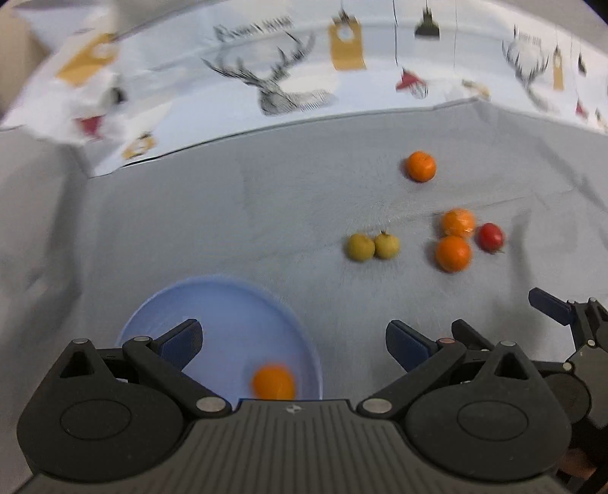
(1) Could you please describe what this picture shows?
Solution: A black gripper is held over a table with a grey cover, where several small round fruit-like items lie near a round dish, with a strip of fabric decorated with deer along the back.
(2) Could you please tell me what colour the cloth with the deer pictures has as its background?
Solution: Its background is white.
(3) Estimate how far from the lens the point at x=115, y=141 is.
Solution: 15.3in
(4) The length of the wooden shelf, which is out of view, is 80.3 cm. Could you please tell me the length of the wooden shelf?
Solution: The wooden shelf is 80.3 cm long.
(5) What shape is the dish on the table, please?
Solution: Round.
